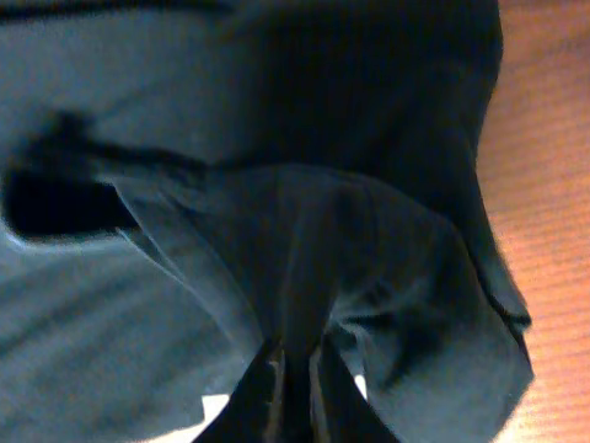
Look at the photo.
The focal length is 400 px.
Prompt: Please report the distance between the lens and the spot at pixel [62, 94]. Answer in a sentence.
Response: From where the picture was taken, the spot at pixel [62, 94] is about 13.4 cm away.

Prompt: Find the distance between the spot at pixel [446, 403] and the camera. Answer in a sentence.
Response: Seen from the camera, the spot at pixel [446, 403] lies at a depth of 12.8 cm.

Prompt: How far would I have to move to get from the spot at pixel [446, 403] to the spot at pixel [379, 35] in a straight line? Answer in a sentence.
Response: The 3D distance between the spot at pixel [446, 403] and the spot at pixel [379, 35] comes to 11.9 cm.

